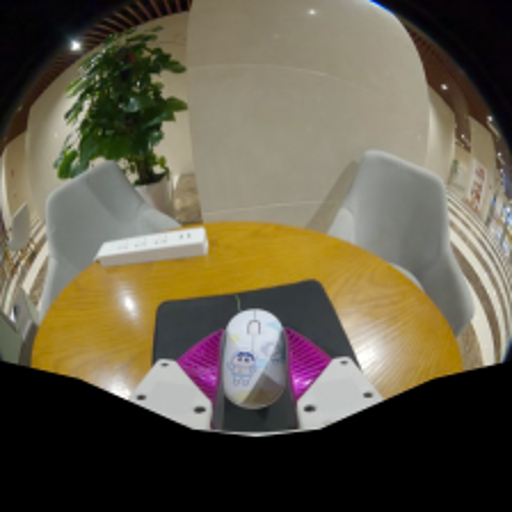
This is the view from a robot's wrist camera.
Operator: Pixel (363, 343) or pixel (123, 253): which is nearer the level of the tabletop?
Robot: Pixel (363, 343).
